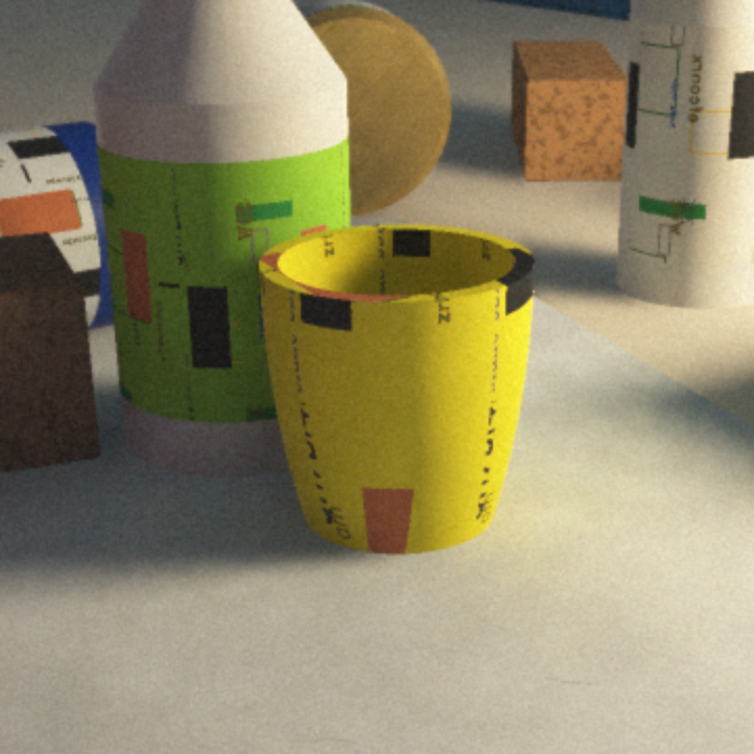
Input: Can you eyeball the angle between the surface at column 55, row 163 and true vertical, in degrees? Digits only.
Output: 52
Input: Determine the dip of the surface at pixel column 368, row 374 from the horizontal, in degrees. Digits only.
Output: 87
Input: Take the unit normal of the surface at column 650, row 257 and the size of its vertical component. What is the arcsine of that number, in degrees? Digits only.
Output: 1
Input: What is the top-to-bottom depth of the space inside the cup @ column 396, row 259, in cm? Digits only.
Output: 6
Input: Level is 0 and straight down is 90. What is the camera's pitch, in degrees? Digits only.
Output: 21
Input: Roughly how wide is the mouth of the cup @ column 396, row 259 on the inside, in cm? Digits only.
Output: 5
